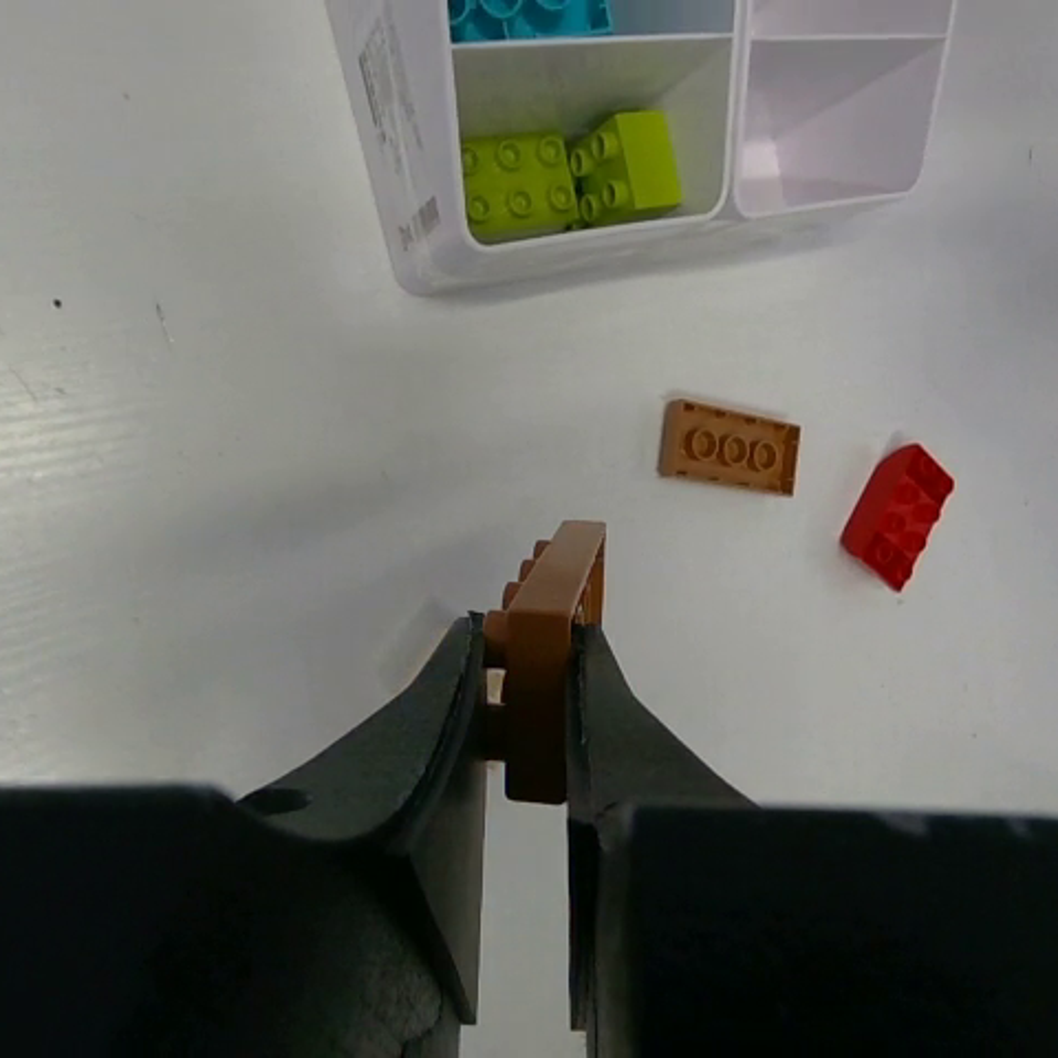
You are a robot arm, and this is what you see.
Relative to the camera, the red lego sits at a depth of 0.40 m.
The actual length of the red lego is close to 0.06 m.
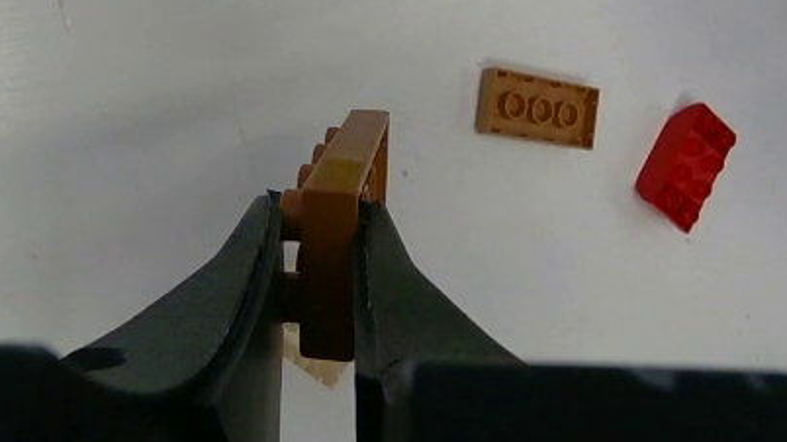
Relative to the camera, the red lego sits at a depth of 0.40 m.
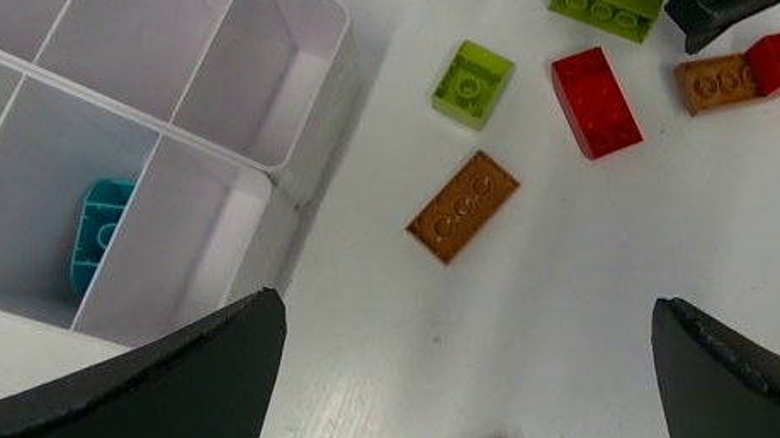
Relative to the camera, the orange-brown brick at pixel x=711, y=82 sits at a depth of 0.40 m.
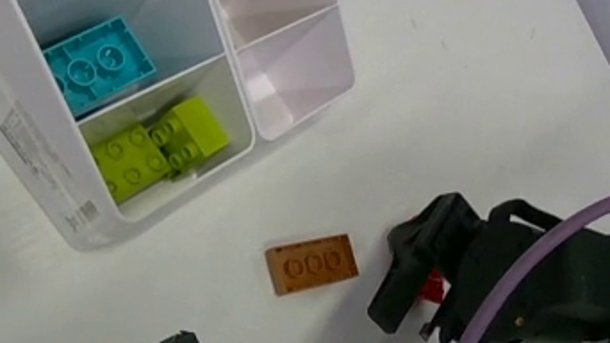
Relative to the camera, the orange brick at pixel x=305, y=265 sits at a depth of 0.47 m.
